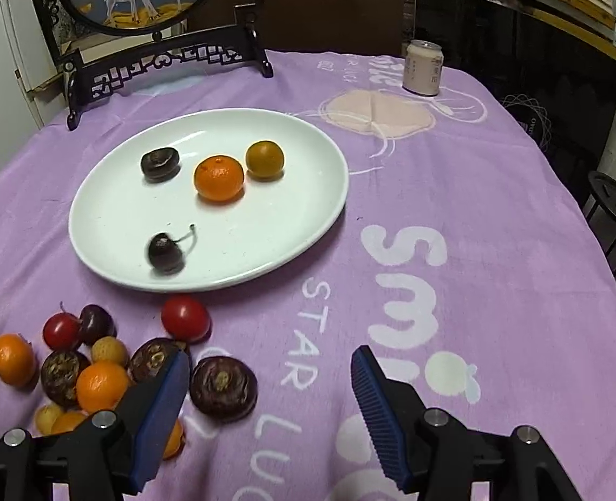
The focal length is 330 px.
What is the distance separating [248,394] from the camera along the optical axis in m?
0.170

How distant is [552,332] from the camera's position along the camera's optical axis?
205mm

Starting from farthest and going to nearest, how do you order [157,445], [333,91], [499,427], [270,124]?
[333,91] > [270,124] > [499,427] > [157,445]

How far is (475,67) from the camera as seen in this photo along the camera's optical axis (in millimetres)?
2233

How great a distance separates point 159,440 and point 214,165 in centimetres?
23.9

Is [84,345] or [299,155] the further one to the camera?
[299,155]

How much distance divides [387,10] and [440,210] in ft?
3.472

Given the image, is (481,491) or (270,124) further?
(270,124)

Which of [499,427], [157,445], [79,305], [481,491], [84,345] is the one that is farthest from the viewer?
[79,305]

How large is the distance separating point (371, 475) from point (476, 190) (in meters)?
0.286

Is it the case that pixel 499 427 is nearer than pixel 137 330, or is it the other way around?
pixel 499 427

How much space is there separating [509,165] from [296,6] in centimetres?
102.1

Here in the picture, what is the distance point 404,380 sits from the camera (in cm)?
19.1

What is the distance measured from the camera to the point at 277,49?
1081mm

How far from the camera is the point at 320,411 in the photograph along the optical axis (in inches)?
7.04

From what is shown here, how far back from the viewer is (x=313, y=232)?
239 millimetres

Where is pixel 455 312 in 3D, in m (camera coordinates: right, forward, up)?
(0.108, 0.223, -0.043)

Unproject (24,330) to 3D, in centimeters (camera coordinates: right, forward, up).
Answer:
(-23.5, 19.7, -6.5)

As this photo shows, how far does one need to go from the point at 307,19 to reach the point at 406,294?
1.155m

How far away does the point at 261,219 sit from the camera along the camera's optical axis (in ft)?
0.908

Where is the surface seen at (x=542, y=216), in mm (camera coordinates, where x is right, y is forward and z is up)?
(253, 291, 39)

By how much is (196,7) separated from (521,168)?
1.885 feet

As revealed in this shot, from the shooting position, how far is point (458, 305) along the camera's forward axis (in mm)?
227
